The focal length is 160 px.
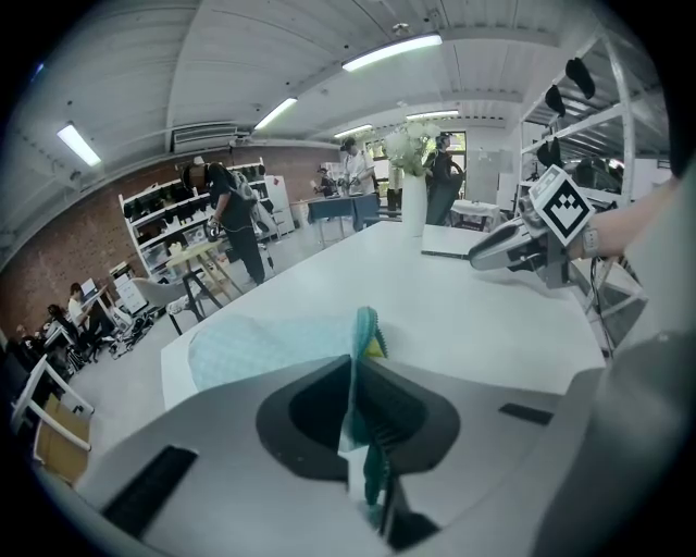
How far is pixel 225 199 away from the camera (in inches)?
48.61

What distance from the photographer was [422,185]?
1.325 ft

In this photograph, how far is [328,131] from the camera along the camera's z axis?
3.885 m

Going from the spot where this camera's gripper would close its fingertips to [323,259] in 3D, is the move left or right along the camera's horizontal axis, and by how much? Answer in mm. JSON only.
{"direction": "left", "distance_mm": 79}

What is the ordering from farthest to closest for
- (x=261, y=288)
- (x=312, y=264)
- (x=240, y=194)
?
(x=240, y=194) → (x=312, y=264) → (x=261, y=288)

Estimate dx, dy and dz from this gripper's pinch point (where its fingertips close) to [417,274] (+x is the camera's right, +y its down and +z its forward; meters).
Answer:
(0.117, -0.057, 0.191)

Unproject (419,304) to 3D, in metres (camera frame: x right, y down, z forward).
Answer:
(0.100, 0.041, 0.232)

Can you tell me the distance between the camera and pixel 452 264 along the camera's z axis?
311 millimetres

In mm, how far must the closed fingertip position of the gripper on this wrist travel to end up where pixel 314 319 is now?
135

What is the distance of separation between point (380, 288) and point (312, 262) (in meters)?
0.203

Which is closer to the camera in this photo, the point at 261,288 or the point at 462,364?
the point at 462,364

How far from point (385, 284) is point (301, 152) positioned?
18.051 feet

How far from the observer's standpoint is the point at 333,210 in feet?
6.908

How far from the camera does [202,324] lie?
24.5cm

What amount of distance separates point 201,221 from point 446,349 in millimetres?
3967

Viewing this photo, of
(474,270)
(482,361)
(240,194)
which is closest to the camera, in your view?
(482,361)

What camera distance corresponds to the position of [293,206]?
425.0 cm

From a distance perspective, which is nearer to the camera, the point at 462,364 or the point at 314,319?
the point at 462,364

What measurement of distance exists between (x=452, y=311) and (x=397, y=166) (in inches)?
15.21

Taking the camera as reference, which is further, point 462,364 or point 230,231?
point 230,231

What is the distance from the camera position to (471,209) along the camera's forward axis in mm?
1606

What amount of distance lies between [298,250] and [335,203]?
52.09 inches

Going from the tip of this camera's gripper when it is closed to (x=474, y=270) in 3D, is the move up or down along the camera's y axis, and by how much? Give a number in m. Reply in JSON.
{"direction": "up", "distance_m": 0.066}

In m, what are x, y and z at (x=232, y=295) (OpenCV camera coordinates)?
(-1.522, 0.238, 1.824)

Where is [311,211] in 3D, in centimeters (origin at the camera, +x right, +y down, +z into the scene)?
(-60.1, -98.6, 234.3)

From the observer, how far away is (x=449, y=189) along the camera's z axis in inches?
33.49

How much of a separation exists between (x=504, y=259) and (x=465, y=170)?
5587mm
